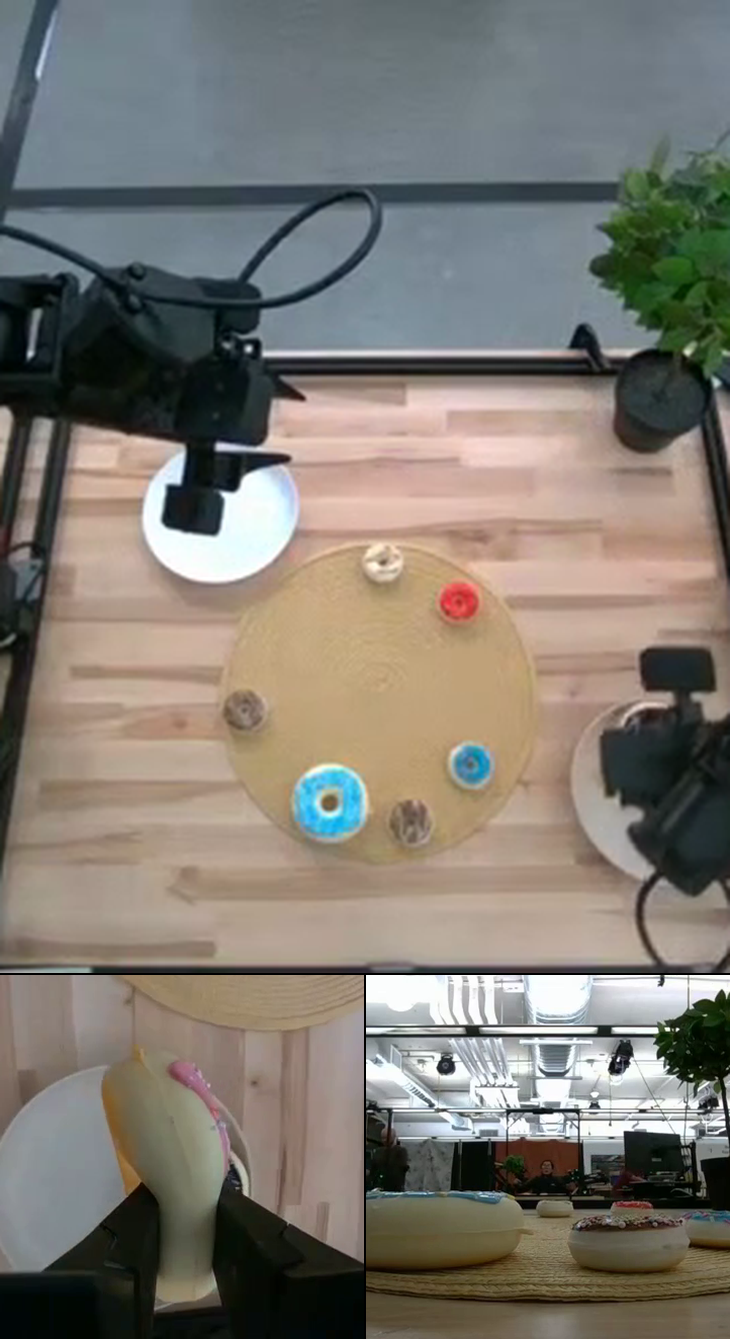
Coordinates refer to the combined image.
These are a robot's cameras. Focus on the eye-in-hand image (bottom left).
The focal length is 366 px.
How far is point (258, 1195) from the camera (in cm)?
32.1
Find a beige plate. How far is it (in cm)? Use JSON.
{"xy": [51, 1190], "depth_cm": 28.2}
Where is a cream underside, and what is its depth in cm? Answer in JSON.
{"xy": [173, 1206], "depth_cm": 9.0}
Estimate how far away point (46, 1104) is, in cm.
26.0
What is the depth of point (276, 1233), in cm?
7.1
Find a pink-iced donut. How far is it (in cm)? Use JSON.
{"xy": [168, 1138], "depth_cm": 9.0}
